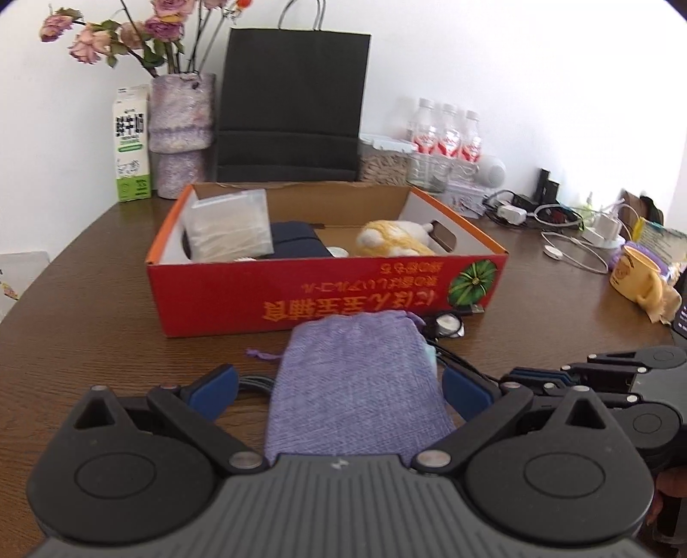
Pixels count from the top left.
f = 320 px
Comparing point (563, 482) and point (109, 369), the more distant object is point (109, 369).
distance from point (154, 180) to point (109, 369) is roughly 0.498 m
Point (394, 234) has a depth from the camera of 0.334 m.
In this image, the depth of point (594, 318) is roughly 0.348 m.
